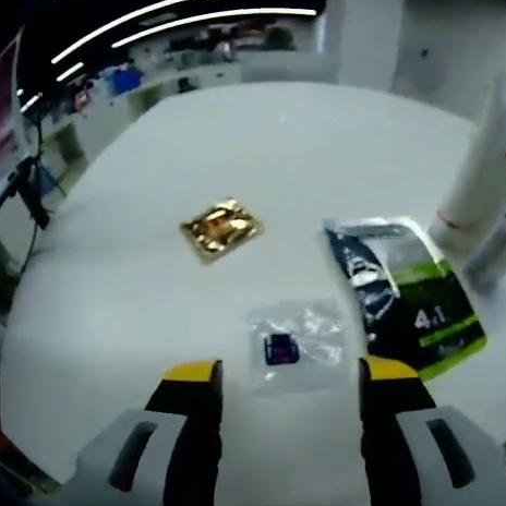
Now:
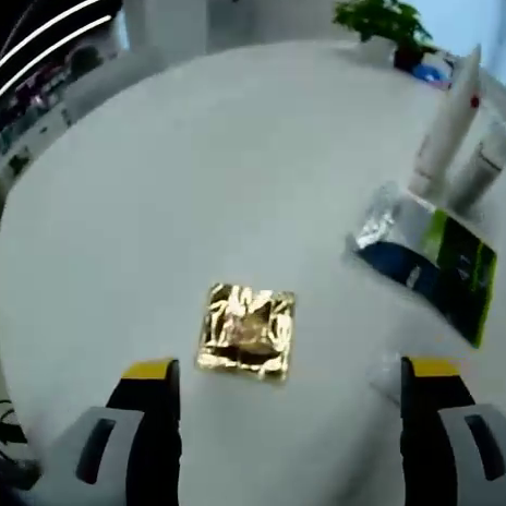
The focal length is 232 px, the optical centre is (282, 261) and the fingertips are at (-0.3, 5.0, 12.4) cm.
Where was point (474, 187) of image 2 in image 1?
[492, 253]
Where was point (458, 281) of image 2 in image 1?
[410, 321]
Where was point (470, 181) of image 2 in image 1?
[490, 246]
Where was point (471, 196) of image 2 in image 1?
[485, 263]
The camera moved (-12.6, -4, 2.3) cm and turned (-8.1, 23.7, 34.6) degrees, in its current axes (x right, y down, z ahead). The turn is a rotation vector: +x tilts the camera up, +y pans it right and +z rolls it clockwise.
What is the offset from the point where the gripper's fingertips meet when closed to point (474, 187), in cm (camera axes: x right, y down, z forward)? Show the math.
Same point in image 1: (492, 253)
Lens distortion: too large to triangulate
Estimated depth ≈ 16.8 cm
Right of the camera ≈ 19.8 cm
Down from the camera ≈ -7.7 cm
From the fingertips = (right, down, depth) - fingertips = (19.8, -7.7, 16.8) - (-0.3, 5.0, 12.4) = (20.1, -12.7, 4.4) cm
If I closed now, would that point be between the fingertips? no
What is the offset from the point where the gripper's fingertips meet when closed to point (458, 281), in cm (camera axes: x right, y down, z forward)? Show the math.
Same point in image 1: (410, 321)
Lens distortion: too large to triangulate
Estimated depth ≈ 16.4 cm
Right of the camera ≈ 15.8 cm
Down from the camera ≈ 1.8 cm
From the fingertips = (right, down, depth) - fingertips = (15.8, 1.8, 16.4) - (-0.3, 5.0, 12.4) = (16.1, -3.2, 4.0) cm
If I closed now, would that point be between the fingertips? no
